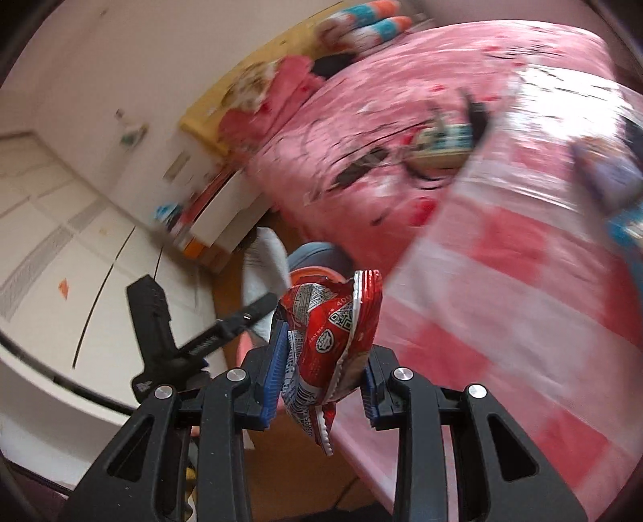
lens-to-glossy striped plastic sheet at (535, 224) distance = 5 in
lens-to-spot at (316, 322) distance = 4 in
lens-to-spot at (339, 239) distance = 20 in
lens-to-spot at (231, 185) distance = 56 in
